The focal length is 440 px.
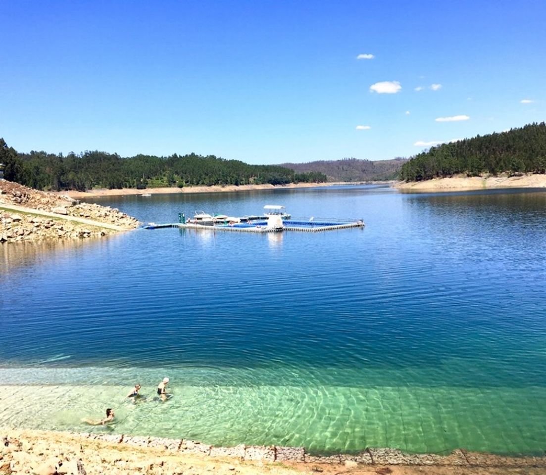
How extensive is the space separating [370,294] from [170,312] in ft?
44.1

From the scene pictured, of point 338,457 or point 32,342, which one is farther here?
point 32,342

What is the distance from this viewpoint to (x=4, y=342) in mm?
23734

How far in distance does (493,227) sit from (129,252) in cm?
4895

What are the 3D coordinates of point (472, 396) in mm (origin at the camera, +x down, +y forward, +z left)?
(5964, 16594, -7500)

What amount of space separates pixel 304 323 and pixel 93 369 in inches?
439

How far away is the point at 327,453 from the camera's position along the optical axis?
43.5 feet

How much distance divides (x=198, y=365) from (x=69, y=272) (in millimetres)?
26491

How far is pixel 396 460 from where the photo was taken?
42.0 ft

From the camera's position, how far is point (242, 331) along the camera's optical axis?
79.5 ft

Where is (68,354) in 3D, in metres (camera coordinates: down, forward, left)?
(5.80, 21.86, 10.15)

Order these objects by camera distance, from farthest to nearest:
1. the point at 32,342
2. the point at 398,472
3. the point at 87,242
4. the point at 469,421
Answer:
the point at 87,242 > the point at 32,342 > the point at 469,421 > the point at 398,472

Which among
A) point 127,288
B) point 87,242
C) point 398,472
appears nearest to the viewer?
point 398,472

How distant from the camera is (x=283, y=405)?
53.4 ft

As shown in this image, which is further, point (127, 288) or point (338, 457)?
point (127, 288)

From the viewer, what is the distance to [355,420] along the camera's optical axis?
49.5ft

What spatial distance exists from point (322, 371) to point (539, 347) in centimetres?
1060

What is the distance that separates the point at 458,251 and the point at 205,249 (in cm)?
2924

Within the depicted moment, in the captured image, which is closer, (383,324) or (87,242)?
(383,324)

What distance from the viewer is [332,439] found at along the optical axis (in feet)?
46.1

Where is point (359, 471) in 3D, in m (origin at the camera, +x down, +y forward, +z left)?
(6.49, 12.23, -2.40)

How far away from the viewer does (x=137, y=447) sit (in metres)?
13.3

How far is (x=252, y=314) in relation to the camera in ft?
88.3
